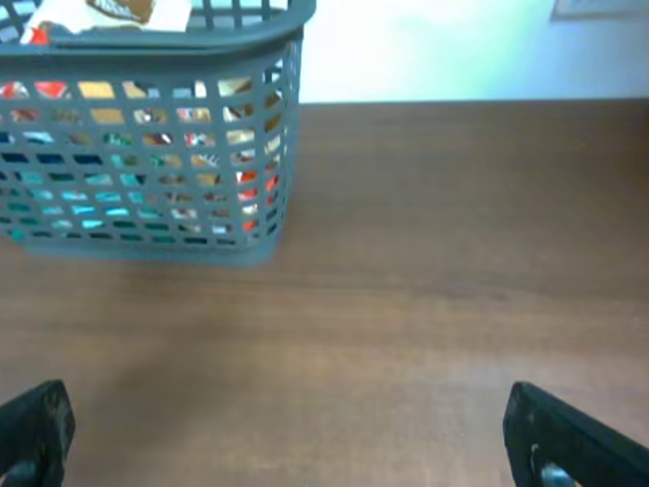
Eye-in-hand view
* **the spot at pixel (235,122) depth from viewpoint:** 14 inches
* **the spot at pixel (42,317) distance from lens:** 18 inches
* **the spot at pixel (184,80) camera distance:** 13 inches
* **the spot at pixel (349,38) z-depth:** 27 inches
* **depth excess of the spot at pixel (325,129) over the spot at pixel (392,233):** 6 inches
* **the spot at pixel (171,351) range from camera:** 17 inches
* **spatial distance the spot at pixel (171,351) to the spot at pixel (42,317):** 6 inches
